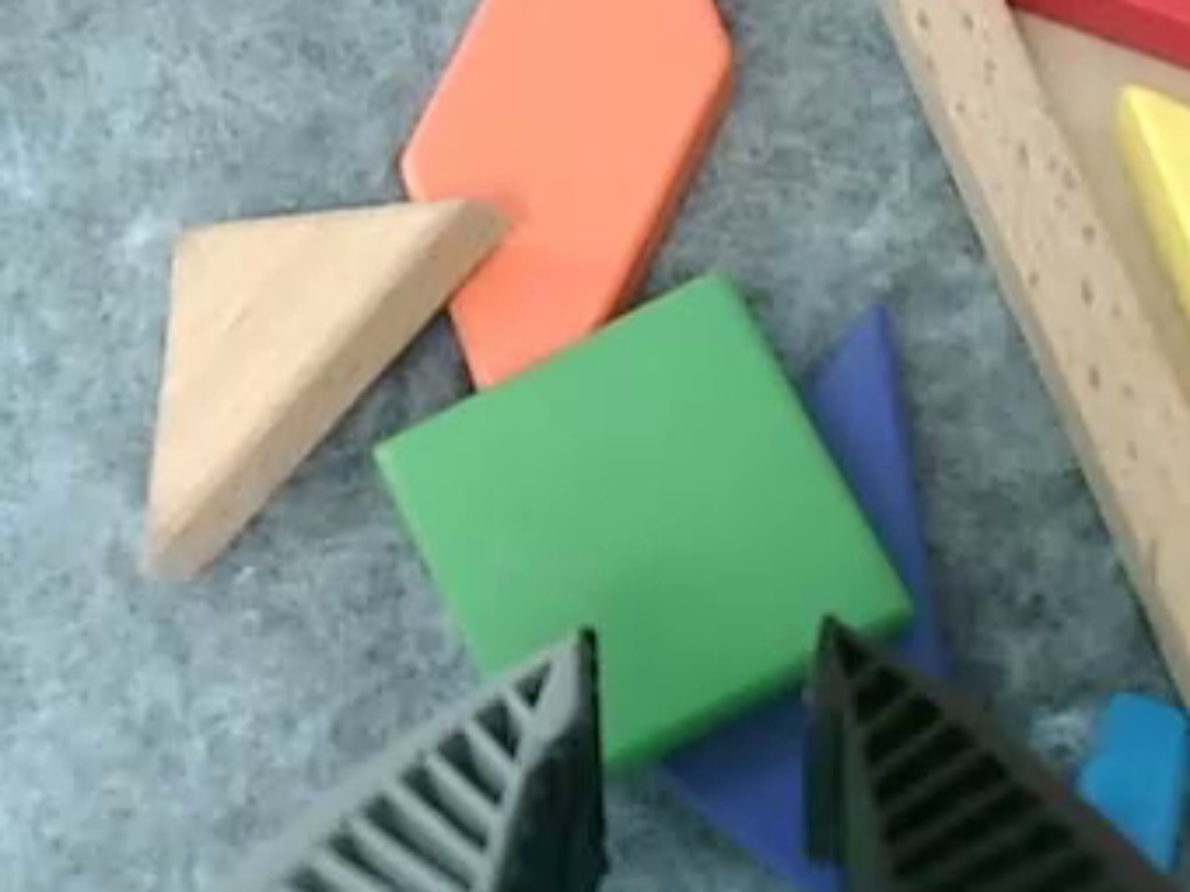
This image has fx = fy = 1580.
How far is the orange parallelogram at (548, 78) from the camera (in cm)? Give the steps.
Real span: about 2.7 cm
Opposite edges: (467, 36), (700, 156)
Span in the image = sqrt((700 - 467)^2 + (156 - 36)^2) = 262 px
Depth = focal length * real span / span in the image = 1580 * 2.7 / 262 = 16.3 cm
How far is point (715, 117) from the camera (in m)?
0.159
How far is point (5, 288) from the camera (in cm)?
16.3
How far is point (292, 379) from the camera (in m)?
0.151
